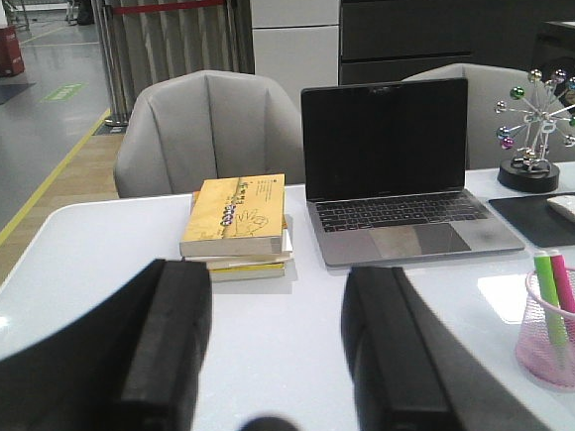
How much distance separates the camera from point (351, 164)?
2.890 feet

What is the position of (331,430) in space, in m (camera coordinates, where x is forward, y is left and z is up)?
(0.489, -0.043, -0.208)

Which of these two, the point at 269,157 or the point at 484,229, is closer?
the point at 484,229

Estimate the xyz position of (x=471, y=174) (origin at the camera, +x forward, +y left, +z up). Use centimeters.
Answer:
(98.9, -37.1, 8.3)

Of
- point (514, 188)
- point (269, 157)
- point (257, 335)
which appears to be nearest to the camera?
point (257, 335)

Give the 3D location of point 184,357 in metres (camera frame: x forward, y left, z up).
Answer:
(0.088, 0.018, -0.025)

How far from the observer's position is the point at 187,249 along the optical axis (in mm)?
690

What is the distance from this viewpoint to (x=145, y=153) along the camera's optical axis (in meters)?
1.114

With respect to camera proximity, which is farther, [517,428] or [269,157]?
[269,157]

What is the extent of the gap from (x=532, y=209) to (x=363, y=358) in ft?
2.839

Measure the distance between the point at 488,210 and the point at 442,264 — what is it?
18.2 cm

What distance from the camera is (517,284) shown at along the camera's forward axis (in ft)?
2.214

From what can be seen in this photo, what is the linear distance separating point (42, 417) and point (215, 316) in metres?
0.593

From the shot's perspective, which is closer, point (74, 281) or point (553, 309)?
point (553, 309)

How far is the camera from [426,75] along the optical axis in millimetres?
1159

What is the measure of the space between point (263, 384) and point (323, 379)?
6.6 centimetres

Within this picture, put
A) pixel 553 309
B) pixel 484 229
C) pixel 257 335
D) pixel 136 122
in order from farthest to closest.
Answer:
pixel 136 122, pixel 484 229, pixel 257 335, pixel 553 309

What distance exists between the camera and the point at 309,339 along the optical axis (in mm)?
599

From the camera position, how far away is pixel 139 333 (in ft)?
0.297

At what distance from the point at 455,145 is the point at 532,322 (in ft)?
1.460

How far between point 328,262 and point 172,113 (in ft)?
2.083

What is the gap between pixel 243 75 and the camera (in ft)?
4.015

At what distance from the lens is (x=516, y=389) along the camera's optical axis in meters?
0.523
